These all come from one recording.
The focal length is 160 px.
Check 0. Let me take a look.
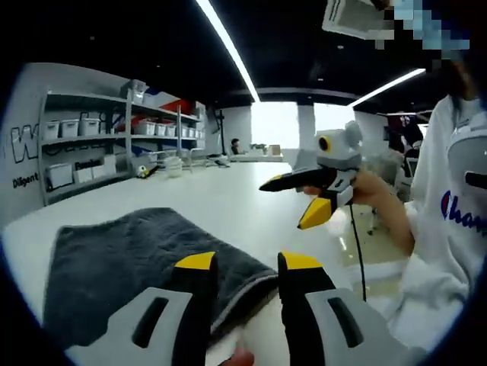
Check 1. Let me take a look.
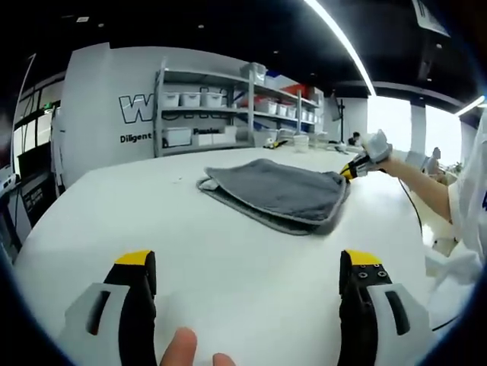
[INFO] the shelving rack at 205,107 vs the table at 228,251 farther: shelving rack
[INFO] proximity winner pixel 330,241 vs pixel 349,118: pixel 330,241
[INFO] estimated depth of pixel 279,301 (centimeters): 11.6
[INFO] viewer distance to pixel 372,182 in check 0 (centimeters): 21.6
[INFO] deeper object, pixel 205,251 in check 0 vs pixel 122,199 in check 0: pixel 122,199 in check 0
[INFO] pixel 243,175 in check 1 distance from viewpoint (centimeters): 44.7
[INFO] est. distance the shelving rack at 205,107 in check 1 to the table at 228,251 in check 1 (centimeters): 228.7
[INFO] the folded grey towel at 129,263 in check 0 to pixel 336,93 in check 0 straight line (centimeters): 632.3
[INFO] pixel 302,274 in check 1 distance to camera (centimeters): 14.5
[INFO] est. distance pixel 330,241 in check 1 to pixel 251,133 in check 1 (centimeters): 254.0
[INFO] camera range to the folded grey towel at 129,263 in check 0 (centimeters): 18.1
